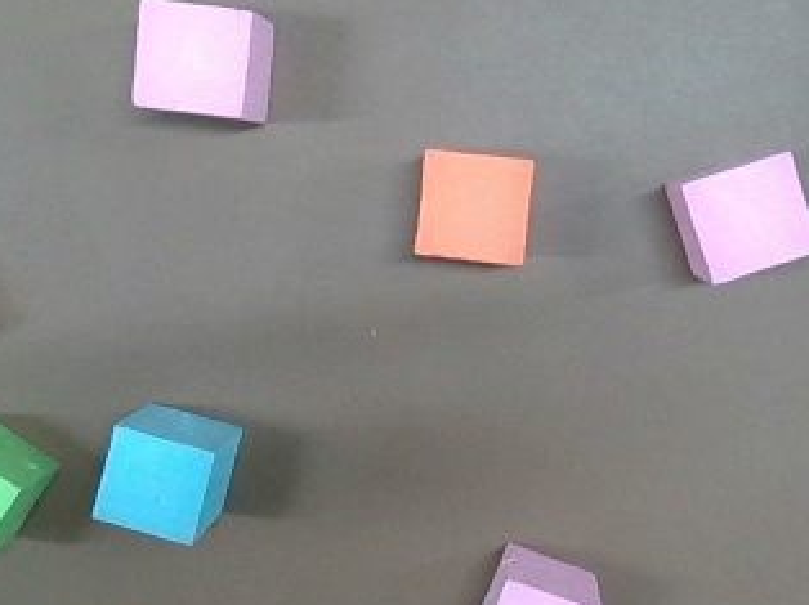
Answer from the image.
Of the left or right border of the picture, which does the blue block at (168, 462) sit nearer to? left
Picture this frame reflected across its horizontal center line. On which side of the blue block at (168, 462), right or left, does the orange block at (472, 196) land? right
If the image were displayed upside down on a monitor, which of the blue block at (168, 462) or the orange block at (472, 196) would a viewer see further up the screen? the blue block
